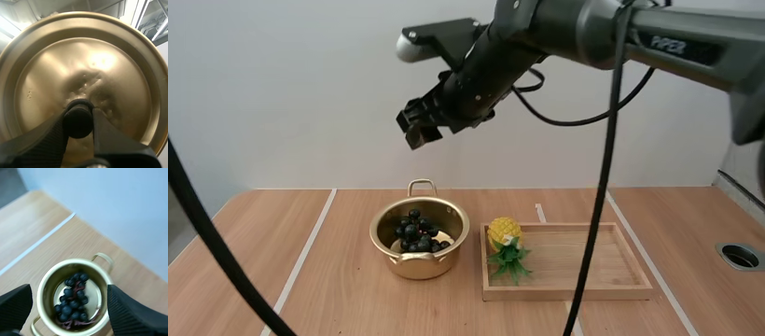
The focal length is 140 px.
direct distance the black knob at (77, 116)–the spot at pixel (81, 9) (meters): 2.26
farther object (the black knob at (77, 116) | the spot at pixel (107, 99)): spot at pixel (107, 99)
the spot at pixel (139, 8) depth value (meters): 2.25
depth at the spot at pixel (153, 22) (meters): 4.52
the spot at pixel (81, 9) depth (meters): 2.06
